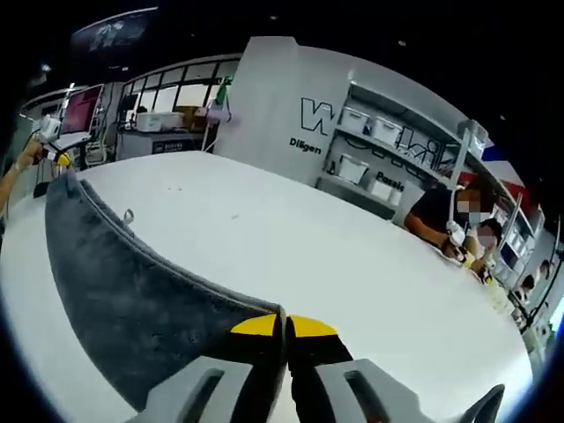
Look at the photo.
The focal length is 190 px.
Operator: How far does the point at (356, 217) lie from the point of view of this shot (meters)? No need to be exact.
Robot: I'd say 0.74m.
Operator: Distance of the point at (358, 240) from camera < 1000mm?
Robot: Yes
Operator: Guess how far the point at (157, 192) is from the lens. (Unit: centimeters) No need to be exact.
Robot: 43cm, roughly.
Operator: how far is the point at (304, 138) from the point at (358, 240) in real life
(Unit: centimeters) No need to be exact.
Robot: Estimated: 225cm.
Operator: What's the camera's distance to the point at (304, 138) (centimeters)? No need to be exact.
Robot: 238cm, roughly.
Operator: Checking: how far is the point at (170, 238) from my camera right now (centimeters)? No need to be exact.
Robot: It's about 30cm away.
